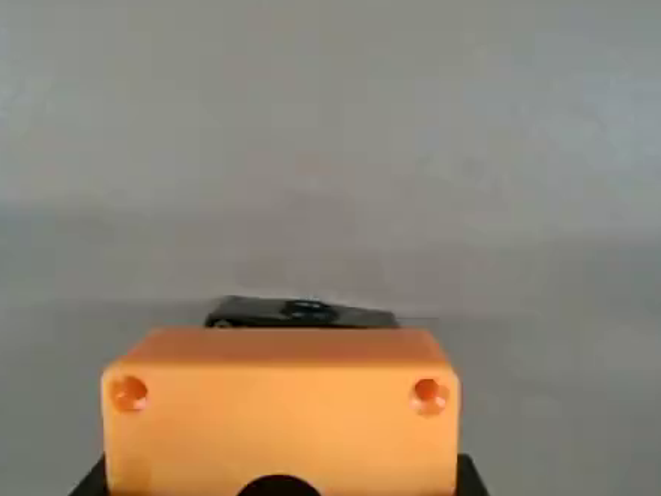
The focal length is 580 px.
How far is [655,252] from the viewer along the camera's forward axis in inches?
8.94

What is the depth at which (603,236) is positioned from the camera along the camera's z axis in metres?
0.226

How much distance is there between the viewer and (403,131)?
22.0cm

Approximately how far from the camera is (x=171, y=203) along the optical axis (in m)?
0.221

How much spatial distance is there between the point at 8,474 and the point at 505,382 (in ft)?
0.674

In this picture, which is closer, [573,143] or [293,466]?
[293,466]

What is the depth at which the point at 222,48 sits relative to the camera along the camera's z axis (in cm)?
21.6

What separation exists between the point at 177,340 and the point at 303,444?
43 millimetres

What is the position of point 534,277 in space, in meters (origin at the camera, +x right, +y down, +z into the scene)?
(0.079, 0.012, 0.227)

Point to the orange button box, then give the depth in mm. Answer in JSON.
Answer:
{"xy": [279, 474], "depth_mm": 122}

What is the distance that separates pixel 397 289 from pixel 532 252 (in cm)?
5.4

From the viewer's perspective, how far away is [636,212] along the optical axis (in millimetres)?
225

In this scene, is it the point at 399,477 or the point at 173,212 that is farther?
the point at 173,212

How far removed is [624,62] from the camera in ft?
0.722

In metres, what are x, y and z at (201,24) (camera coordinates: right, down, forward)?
(-0.047, -0.081, 0.215)

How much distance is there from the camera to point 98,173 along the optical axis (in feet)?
0.719

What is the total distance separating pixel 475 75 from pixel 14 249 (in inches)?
7.35
